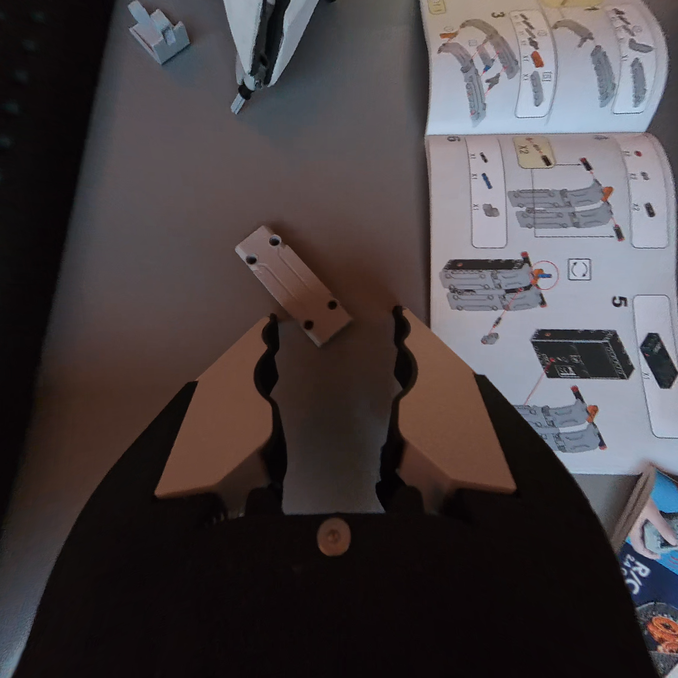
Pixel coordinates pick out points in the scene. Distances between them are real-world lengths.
Between the spot at (352, 215) and the spot at (156, 191), what's the distance? No need to be exact.
Around 12 centimetres.

Depth ordering question: the spot at (156, 191) in front of the spot at (366, 492) relative to the camera? Return a boolean.
False

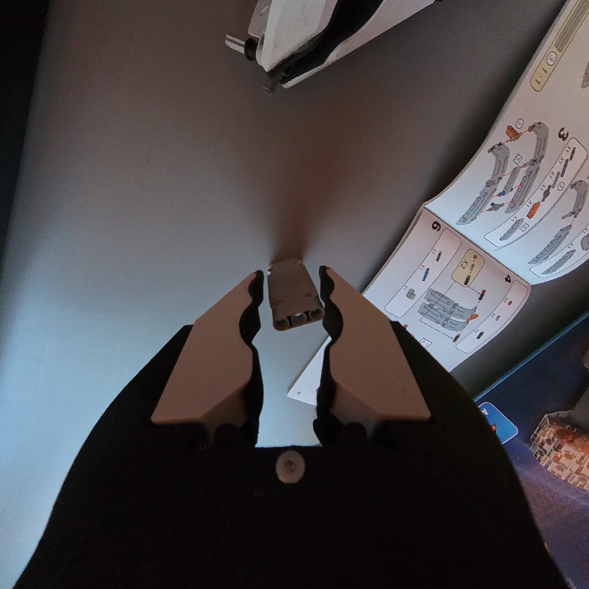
Between the spot at (255, 75) and the spot at (138, 279), what's the distance? No need to be exact.
Around 14 centimetres.

Depth ordering question: the spot at (288, 140) in front of the spot at (588, 315) relative to the camera? Return a boolean.
True

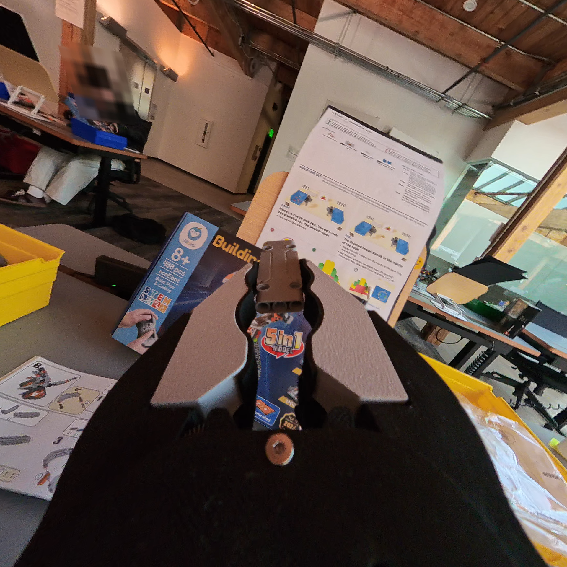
Between the spot at (373, 102) and the spot at (531, 43), what's the distance? No need to be exact.
Around 174 centimetres.

Depth ordering question: the spot at (513, 387) in front of the spot at (317, 390) relative to the camera? Return a boolean.
False

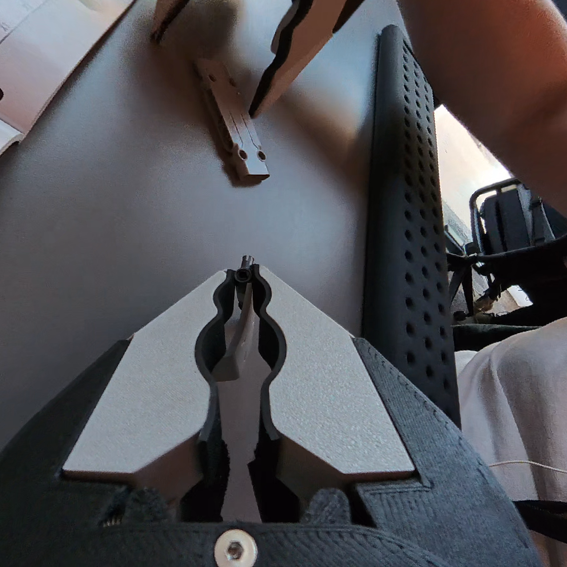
Between the spot at (527, 124) and the spot at (47, 435), what's the distance? No need to be exact.
Around 41 centimetres.

Depth ordering question: the spot at (299, 556) in front of the spot at (473, 18) relative to the camera? Return a boolean.
True

